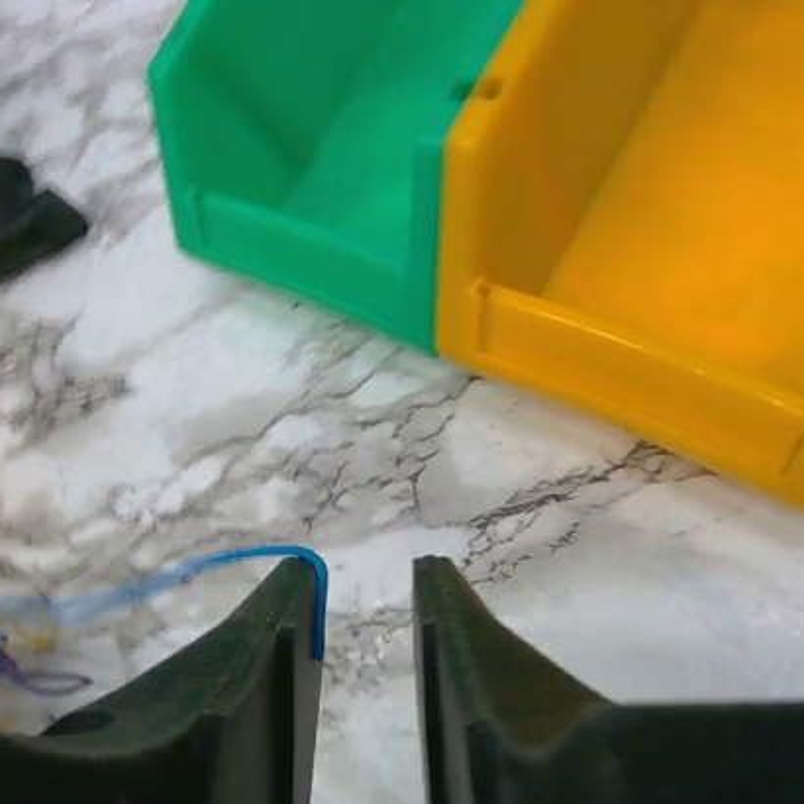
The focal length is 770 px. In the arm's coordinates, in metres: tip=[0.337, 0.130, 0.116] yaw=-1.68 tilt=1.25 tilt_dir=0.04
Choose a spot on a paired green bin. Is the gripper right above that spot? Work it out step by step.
Paired green bin: pixel (316, 138)
Going straight down, the gripper lands at: (508, 640)
Error right in the image ~ -0.063 m
Error up in the image ~ 0.202 m
Image right, in the arm's axes = (cos(yaw), sin(yaw)) = (cos(-1.68), sin(-1.68)) = (-0.109, -0.994)
Image up, in the arm's axes = (-sin(yaw), cos(yaw)) = (0.994, -0.109)
Move = error right * image right + error up * image up = -0.063 * (-0.109, -0.994) + 0.202 * (0.994, -0.109) = (0.208, 0.041) m
Goal = tip + move = (0.337, 0.130) + (0.208, 0.041) = (0.545, 0.171) m
Distance to move = sqrt(0.208**2 + 0.041**2) = 0.212 m
Lined up (within 0.02 m)? 0.212 >= 0.02, so no
